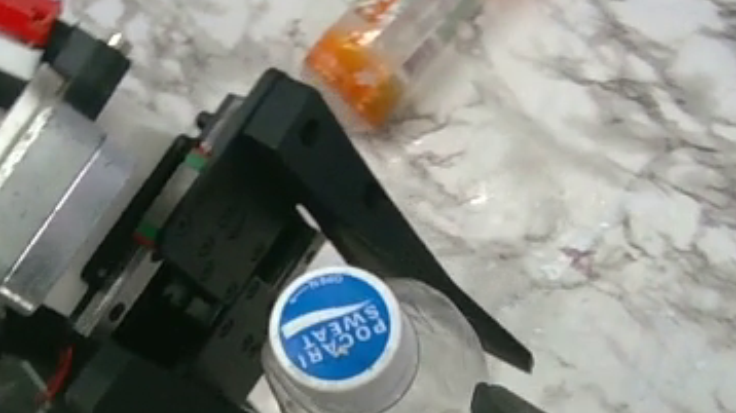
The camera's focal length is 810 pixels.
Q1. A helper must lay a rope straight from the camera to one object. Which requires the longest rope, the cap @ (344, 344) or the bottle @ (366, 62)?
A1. the bottle

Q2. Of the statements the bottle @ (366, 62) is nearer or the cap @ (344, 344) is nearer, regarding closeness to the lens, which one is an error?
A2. the bottle is nearer

